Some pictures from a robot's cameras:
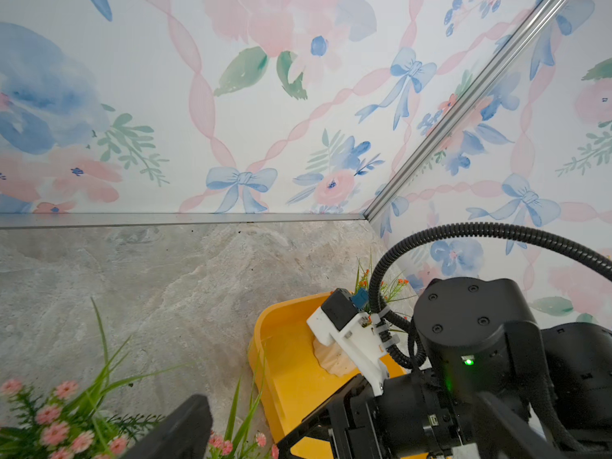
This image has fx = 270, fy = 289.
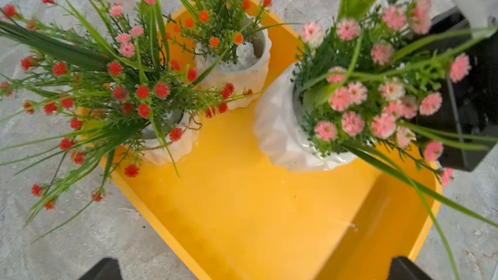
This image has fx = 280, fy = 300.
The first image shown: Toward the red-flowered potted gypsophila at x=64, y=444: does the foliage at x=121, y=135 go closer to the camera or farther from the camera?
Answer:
closer
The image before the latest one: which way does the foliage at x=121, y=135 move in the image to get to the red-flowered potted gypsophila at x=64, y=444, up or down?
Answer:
down
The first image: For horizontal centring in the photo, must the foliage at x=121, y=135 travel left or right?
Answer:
right
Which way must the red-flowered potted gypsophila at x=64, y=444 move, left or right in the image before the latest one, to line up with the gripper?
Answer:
right
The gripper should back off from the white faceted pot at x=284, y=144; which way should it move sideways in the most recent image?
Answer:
left
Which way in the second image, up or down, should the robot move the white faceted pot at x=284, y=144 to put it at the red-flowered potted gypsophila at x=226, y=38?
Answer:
up
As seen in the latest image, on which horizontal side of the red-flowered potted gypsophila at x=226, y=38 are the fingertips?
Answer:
right
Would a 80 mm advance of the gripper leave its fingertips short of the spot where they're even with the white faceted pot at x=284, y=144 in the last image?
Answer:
yes
